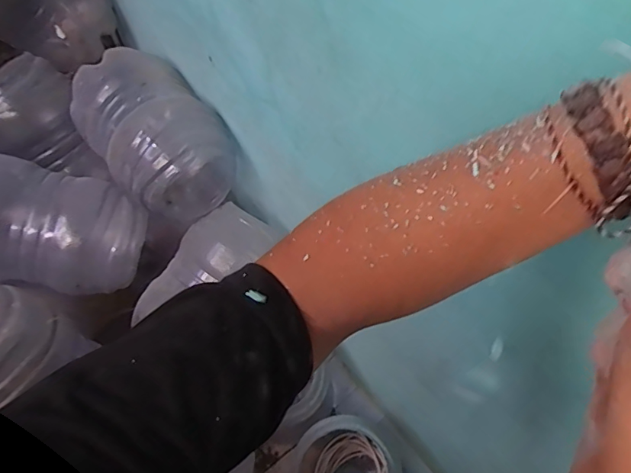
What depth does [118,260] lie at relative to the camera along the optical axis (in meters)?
1.009

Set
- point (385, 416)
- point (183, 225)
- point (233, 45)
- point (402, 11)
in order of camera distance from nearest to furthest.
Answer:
1. point (402, 11)
2. point (233, 45)
3. point (183, 225)
4. point (385, 416)

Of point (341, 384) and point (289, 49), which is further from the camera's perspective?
point (341, 384)

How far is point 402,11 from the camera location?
17.09 inches

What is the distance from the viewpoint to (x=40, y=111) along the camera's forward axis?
3.516 feet

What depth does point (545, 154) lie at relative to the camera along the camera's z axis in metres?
0.196

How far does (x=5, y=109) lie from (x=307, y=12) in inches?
32.57

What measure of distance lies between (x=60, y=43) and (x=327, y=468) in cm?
128.5

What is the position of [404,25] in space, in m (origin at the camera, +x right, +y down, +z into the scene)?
(0.082, -0.195, 0.447)

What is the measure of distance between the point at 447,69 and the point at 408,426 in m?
1.020

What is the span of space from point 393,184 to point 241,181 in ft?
2.711

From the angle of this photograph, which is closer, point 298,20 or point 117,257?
point 298,20

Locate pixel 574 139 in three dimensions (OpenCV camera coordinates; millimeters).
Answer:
(101, -38, 189)

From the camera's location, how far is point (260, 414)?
262 mm

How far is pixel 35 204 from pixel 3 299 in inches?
8.69

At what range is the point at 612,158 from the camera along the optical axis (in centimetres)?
18.2

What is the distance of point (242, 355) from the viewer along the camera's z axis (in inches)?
10.01

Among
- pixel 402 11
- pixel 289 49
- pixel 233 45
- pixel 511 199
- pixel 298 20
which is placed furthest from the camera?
pixel 233 45

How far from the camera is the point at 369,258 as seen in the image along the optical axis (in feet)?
0.811

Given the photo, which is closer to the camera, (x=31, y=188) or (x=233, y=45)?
(x=233, y=45)

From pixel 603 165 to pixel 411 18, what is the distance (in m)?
0.299

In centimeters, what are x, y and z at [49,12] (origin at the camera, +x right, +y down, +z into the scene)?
(-60.6, -51.1, 109.8)

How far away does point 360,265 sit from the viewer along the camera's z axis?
25.0 cm
